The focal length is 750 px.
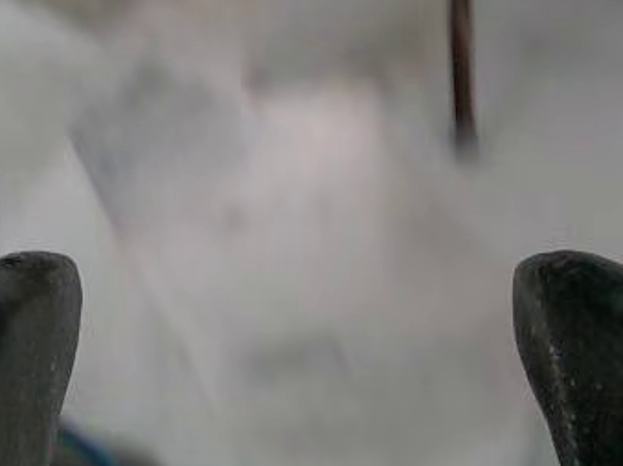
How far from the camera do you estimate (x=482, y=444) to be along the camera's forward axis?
2.230ft

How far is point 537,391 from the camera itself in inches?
3.88

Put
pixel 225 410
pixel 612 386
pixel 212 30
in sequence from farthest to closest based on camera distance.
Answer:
1. pixel 212 30
2. pixel 225 410
3. pixel 612 386

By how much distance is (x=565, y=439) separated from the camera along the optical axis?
0.090 m

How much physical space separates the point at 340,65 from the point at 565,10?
0.249m

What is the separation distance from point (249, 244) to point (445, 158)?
0.225 m

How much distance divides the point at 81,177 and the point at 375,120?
0.360 meters

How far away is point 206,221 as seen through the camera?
836 millimetres

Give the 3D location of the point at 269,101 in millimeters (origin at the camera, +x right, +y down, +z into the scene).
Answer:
(-49, -149, 858)

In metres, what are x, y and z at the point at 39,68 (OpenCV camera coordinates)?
(-0.359, -0.216, 0.964)

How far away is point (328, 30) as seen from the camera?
2.828 feet

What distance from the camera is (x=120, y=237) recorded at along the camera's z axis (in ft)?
2.817

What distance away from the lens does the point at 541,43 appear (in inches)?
32.51

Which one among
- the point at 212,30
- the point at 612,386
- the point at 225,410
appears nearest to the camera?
the point at 612,386

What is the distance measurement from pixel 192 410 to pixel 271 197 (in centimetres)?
24.2

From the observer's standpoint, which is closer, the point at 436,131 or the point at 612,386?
the point at 612,386

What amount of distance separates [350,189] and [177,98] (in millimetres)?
249

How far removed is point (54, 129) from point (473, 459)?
0.625 m

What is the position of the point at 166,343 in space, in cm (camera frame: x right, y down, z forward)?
(-15.8, 12.2, 80.5)

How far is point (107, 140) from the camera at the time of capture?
2.957 feet

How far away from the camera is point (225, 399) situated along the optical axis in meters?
0.766

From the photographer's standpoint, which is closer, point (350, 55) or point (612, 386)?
point (612, 386)

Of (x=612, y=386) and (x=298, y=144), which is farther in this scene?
(x=298, y=144)
